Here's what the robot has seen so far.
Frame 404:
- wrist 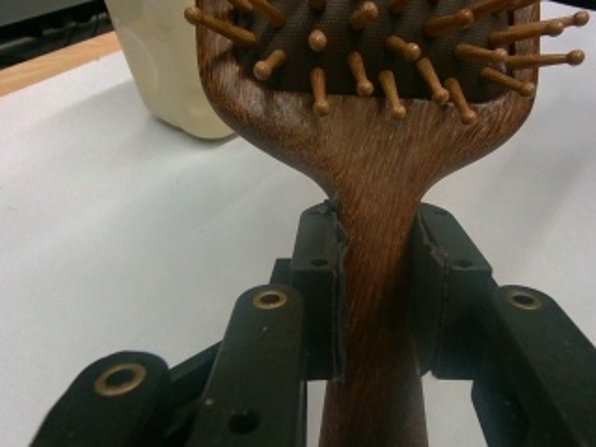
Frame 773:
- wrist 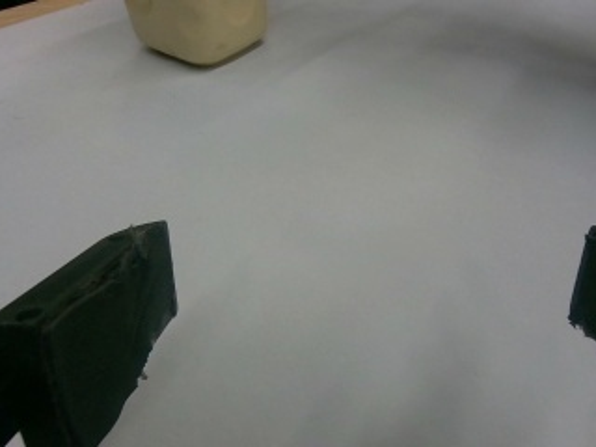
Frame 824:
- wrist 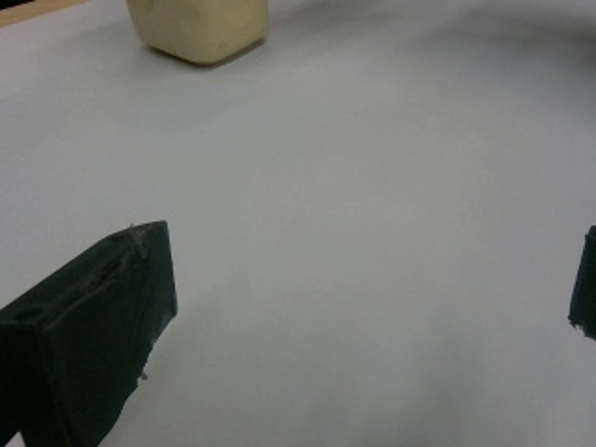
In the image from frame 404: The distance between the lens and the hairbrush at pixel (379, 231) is 9.3 centimetres.
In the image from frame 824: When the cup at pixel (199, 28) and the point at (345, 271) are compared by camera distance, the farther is the cup at pixel (199, 28).
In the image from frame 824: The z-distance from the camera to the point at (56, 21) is 36.6 centimetres.
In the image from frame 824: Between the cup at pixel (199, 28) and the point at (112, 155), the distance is 11.1 centimetres.
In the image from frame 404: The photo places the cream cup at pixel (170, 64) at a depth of 24.5 centimetres.
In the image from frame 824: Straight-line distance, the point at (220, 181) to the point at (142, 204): 4.0 centimetres.
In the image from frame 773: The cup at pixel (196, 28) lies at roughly 28.2 centimetres from the camera.
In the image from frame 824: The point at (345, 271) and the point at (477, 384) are 6.9 centimetres apart.
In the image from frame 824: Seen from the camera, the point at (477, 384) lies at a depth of 14.3 centimetres.
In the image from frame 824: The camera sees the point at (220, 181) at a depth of 22.1 centimetres.
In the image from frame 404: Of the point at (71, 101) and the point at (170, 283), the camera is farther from the point at (71, 101).
